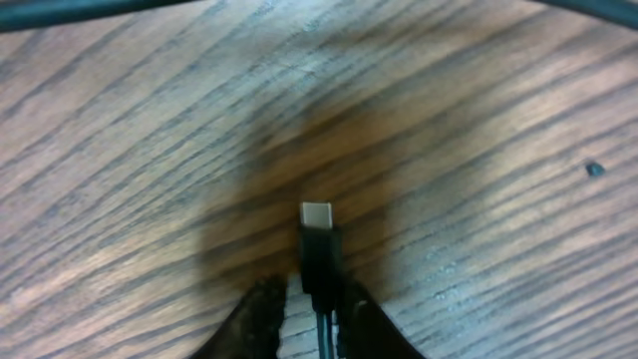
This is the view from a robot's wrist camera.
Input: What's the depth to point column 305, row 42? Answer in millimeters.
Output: Approx. 85 mm
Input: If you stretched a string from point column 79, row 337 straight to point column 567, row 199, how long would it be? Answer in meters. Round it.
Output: Approx. 0.16 m
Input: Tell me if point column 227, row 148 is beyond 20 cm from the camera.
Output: No
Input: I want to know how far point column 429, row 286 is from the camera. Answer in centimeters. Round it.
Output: Approx. 10 cm
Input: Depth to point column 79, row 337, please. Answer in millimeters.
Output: Approx. 106 mm
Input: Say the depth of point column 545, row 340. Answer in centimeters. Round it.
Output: Approx. 10 cm
